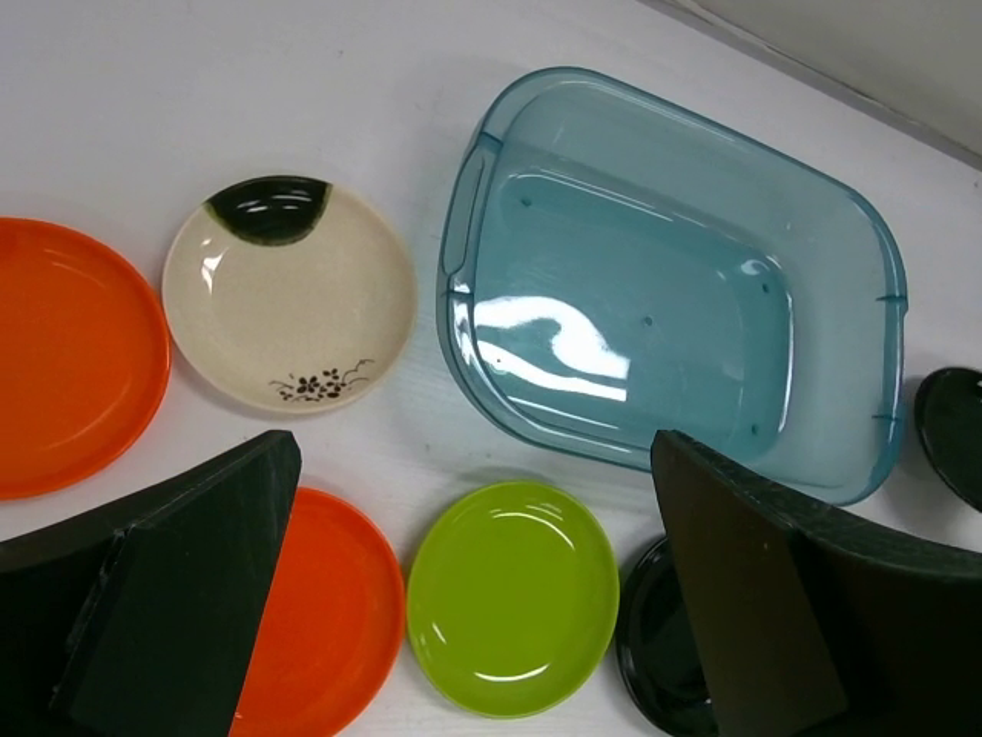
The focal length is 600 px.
Rotate the picture 90 degrees clockwise: which edge, top or bottom, is the orange plate near (x=83, y=329) now closer to?
Top
If this photo were rotated a quarter turn anticlockwise, which part would the orange plate near (x=83, y=329) end up in, bottom or top?
Bottom
